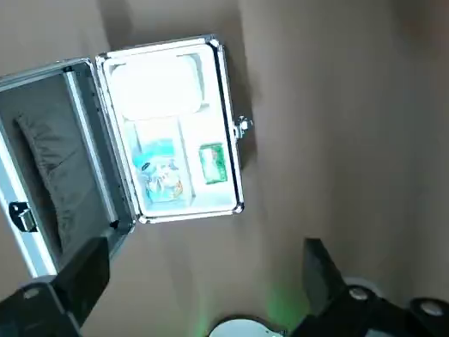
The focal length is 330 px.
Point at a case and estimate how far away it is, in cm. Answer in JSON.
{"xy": [100, 145], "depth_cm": 45.9}
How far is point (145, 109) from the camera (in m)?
0.462
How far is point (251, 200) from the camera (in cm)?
62.7
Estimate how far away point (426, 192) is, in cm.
61.4
